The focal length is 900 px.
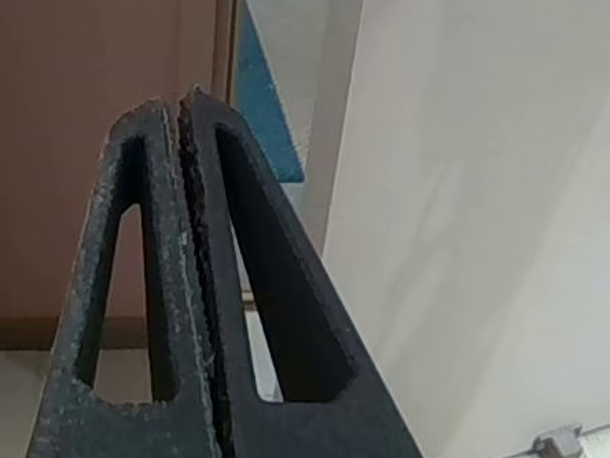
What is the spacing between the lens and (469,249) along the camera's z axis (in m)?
0.78

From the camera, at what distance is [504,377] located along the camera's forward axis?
915 millimetres

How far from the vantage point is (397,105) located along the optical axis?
65.5 cm

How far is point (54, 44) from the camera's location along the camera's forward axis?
840mm

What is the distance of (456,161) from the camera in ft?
2.33

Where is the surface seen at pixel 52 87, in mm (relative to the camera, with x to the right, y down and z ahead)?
(-254, -144, 869)

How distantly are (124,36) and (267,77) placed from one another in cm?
73.6

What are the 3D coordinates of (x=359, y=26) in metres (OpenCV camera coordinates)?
(0.033, -0.134, 0.602)

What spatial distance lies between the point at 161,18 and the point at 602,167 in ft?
1.34

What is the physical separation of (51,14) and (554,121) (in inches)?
17.69

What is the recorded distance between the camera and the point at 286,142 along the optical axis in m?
1.48

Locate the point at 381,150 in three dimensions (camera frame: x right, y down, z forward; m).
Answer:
(0.051, -0.059, 0.674)

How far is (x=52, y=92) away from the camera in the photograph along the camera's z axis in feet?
2.87

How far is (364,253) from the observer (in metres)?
0.73

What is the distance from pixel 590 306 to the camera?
0.90 m
